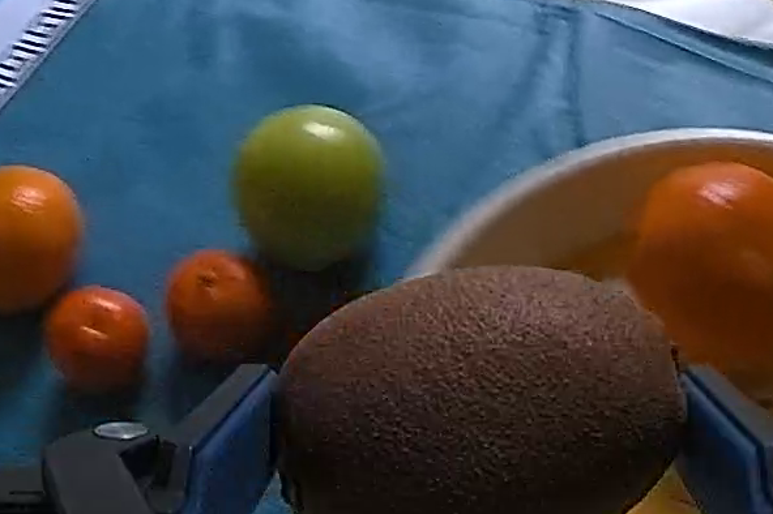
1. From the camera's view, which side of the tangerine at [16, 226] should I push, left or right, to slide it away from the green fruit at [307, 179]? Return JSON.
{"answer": "right"}
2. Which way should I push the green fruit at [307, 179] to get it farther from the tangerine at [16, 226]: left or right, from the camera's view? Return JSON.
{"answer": "right"}
